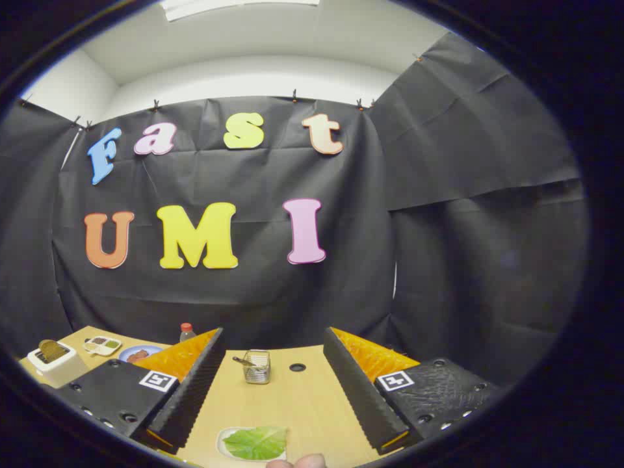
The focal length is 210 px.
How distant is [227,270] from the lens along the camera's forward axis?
811 millimetres

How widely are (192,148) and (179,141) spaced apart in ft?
0.330

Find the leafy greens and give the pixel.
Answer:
(256, 441)

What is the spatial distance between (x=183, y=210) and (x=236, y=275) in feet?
1.324

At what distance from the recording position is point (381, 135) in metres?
0.984

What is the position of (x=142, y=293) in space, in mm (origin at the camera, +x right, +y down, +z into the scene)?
(-751, 312, 672)

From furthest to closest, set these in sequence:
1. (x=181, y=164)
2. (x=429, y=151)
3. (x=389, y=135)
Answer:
(x=389, y=135)
(x=181, y=164)
(x=429, y=151)

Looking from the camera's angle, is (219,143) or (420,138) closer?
(420,138)

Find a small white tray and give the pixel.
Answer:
(222, 446)

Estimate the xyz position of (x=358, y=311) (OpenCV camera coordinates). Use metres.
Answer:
(0.234, 0.415, 0.921)

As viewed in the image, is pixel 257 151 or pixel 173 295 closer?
pixel 173 295

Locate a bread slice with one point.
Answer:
[51,350]

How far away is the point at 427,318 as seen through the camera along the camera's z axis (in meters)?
0.714

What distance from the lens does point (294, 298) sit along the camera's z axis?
873 mm

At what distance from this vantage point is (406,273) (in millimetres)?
884

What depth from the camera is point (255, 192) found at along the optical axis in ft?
2.854

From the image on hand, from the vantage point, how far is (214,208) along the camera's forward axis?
815mm

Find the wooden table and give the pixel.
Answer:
[303, 403]

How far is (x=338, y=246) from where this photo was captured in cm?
94.1

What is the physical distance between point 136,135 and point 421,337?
1802 millimetres

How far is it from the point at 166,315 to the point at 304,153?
3.564 ft
